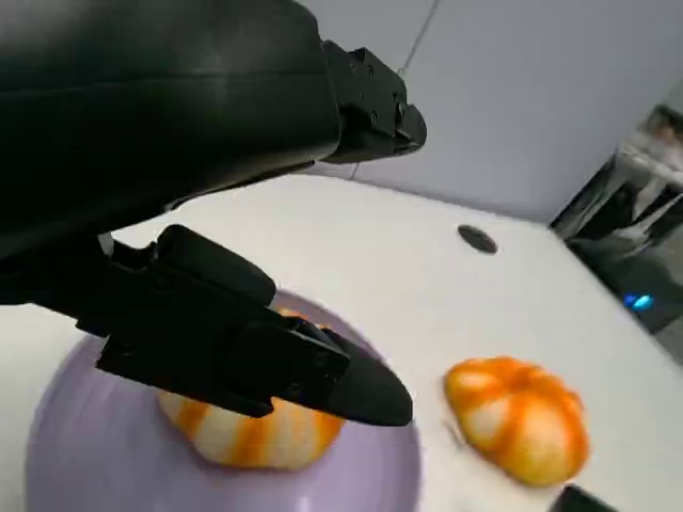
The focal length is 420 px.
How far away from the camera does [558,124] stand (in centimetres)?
45.7

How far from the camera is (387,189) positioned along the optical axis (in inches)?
19.53

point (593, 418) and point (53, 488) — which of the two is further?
point (593, 418)

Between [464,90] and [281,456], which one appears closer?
[281,456]

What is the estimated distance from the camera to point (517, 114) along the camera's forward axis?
1.447ft

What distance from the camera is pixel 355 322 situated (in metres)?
0.322

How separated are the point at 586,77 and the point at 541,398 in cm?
33.7

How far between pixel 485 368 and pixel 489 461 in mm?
61

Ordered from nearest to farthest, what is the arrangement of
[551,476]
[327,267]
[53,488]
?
[53,488]
[551,476]
[327,267]

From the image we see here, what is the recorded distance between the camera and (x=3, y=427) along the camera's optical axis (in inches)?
7.76

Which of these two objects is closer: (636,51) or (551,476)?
(551,476)

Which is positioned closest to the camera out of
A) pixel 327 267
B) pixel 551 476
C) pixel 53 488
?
pixel 53 488

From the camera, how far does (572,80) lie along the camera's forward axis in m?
0.424

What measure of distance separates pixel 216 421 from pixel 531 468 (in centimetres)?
18.8

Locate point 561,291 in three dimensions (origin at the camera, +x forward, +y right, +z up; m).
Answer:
(0.454, 0.233, -0.037)

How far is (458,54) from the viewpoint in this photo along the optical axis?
15.38 inches

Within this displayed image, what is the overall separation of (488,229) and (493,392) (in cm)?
27.1

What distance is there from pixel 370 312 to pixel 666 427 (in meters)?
0.270

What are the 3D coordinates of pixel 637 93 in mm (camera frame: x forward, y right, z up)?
(445, 311, 177)

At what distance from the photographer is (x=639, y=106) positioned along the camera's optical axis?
456mm

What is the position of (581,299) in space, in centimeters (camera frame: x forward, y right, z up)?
(45.6, 25.5, -4.6)

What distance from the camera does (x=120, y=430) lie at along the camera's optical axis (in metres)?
0.204

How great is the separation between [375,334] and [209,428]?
0.155 meters
